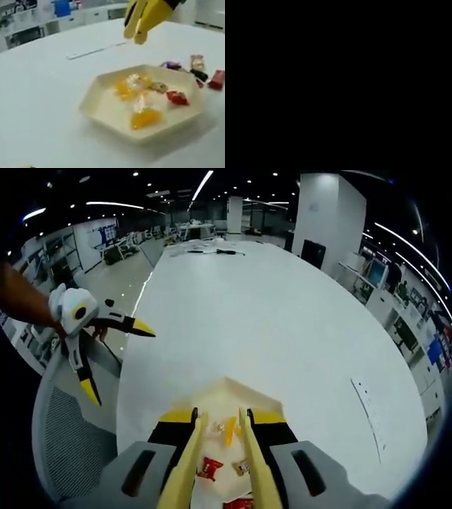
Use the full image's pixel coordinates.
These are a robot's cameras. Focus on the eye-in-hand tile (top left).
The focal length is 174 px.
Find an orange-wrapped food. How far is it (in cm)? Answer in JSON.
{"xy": [145, 118], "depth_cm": 26.4}
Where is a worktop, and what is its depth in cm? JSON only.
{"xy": [9, 114], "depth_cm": 31.2}
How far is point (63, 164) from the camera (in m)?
0.214
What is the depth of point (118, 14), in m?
3.278
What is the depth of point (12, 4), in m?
4.316
